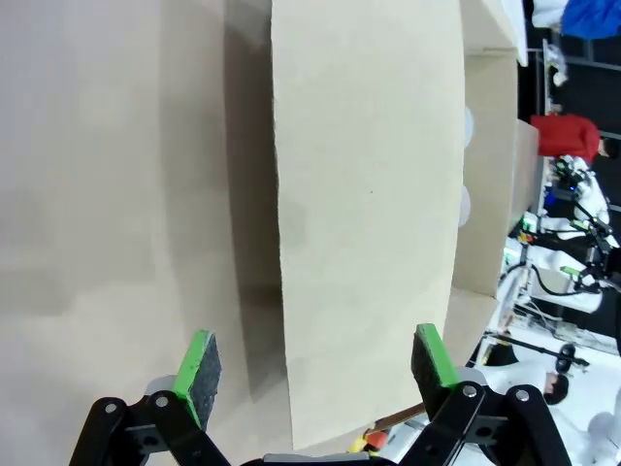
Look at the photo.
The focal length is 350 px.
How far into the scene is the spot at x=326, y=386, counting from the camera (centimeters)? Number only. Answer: 22.8
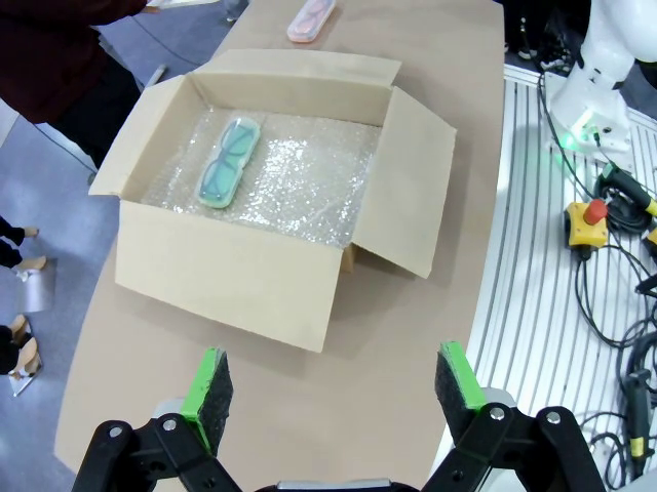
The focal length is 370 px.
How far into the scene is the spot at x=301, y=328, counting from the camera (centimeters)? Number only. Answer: 44.3
